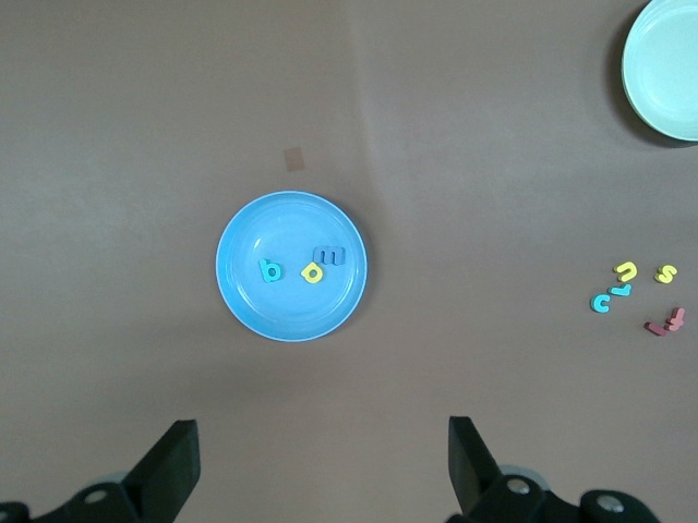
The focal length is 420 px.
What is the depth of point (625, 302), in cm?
57.6
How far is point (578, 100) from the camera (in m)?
0.55
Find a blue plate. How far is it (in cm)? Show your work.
Position in the image: (245, 305)
Opposite edges: (215, 266), (366, 266)
Size in the image = 366 − 215 = 151 px
True size ≈ 19.9 cm
Distance from the camera = focal length × true size ÷ size in the image = 420 × 19.9 ÷ 151 = 55.4 cm
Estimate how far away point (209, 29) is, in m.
0.55
